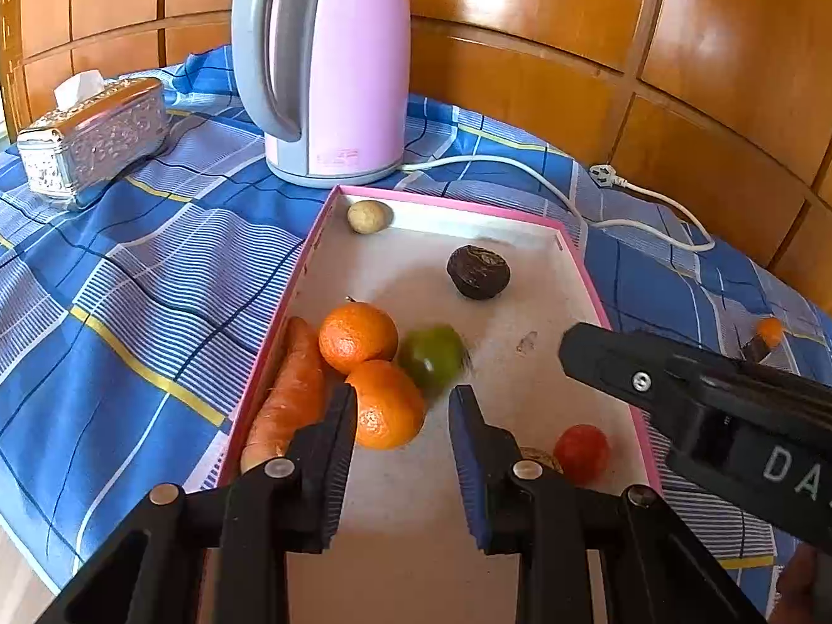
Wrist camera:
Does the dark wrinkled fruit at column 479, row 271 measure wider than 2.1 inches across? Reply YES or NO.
NO
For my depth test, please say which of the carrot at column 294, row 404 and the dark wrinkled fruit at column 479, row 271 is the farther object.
the dark wrinkled fruit
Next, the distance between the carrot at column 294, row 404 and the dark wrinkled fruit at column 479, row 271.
0.144 meters
